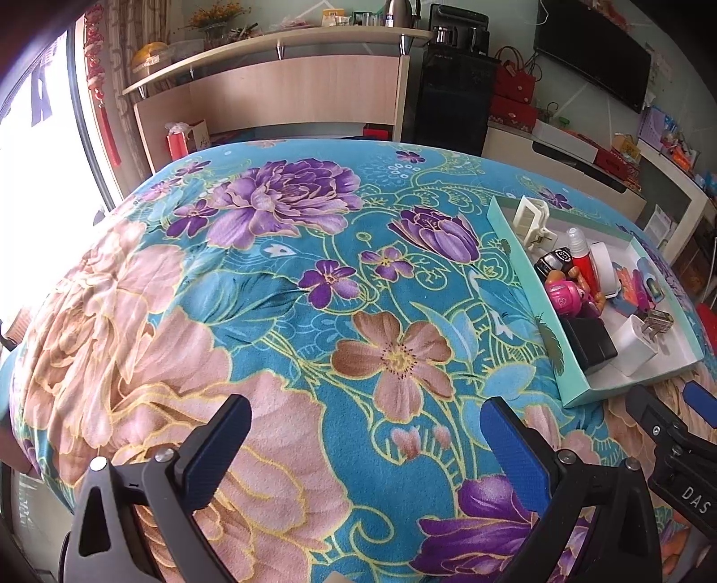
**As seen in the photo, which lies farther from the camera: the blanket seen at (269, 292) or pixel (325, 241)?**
Pixel (325, 241).

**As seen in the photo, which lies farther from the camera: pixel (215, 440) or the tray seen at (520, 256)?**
The tray seen at (520, 256).

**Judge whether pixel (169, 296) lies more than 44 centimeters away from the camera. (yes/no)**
No.

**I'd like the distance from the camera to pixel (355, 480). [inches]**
It's roughly 4.9 inches from the lens.

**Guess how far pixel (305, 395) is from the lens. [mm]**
Approximately 149 millimeters.

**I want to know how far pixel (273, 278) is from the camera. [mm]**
The depth is 202 millimeters.

